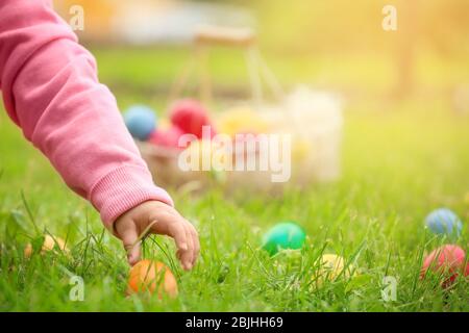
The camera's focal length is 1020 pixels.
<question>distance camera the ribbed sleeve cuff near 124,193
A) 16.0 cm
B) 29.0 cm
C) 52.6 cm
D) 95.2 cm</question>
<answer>D</answer>
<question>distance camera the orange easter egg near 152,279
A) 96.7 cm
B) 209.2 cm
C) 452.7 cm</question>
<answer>A</answer>
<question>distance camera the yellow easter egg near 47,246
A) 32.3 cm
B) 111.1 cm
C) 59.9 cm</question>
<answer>B</answer>
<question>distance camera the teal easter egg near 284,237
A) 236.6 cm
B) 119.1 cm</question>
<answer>B</answer>
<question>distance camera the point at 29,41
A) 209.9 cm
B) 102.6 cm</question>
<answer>B</answer>
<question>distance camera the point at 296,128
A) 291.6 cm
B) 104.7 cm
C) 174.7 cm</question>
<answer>C</answer>
